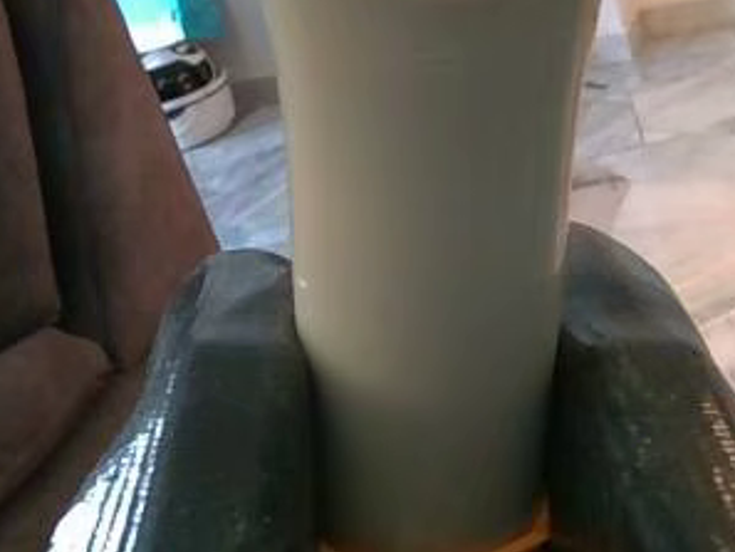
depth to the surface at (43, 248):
89.1 cm
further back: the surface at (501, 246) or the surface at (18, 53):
the surface at (18, 53)
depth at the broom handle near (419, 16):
6.1 cm
